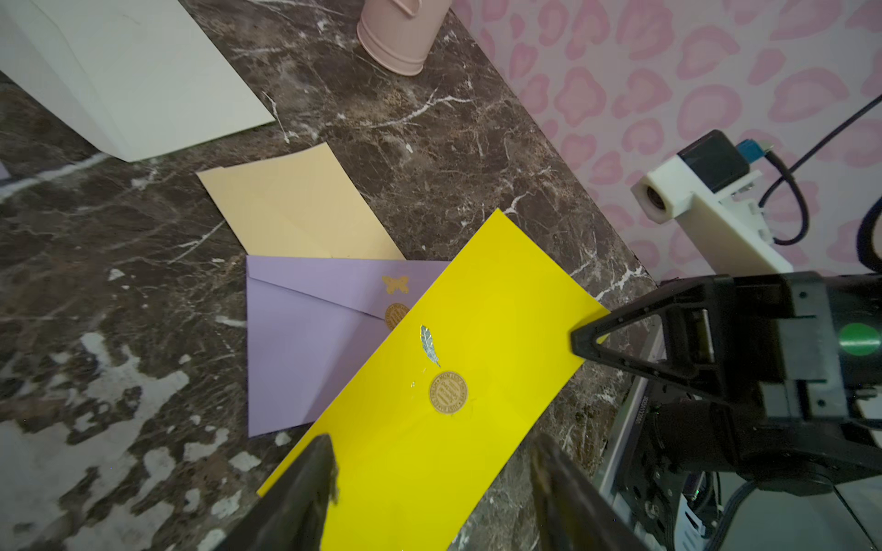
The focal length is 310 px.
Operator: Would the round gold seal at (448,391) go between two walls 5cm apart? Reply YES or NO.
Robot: YES
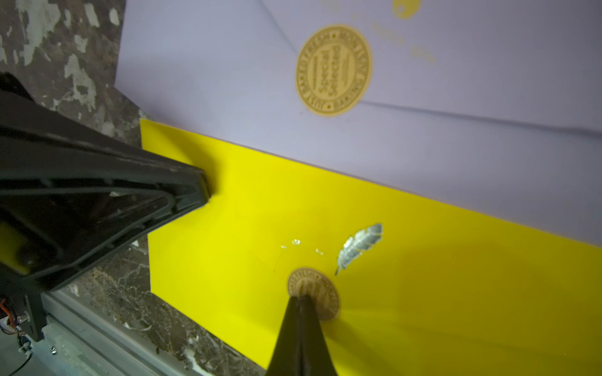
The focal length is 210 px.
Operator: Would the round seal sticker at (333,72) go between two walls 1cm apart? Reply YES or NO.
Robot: NO
